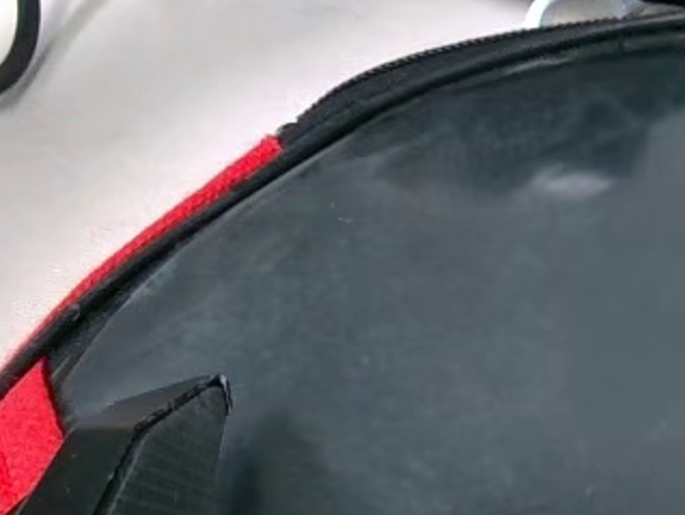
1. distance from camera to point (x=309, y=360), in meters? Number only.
0.11
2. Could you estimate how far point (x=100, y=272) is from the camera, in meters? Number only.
0.12
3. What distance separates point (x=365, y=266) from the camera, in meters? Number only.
0.12
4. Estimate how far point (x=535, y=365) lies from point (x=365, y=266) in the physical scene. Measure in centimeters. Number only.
3
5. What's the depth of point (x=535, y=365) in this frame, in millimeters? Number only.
111
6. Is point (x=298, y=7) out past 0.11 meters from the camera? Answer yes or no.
Yes
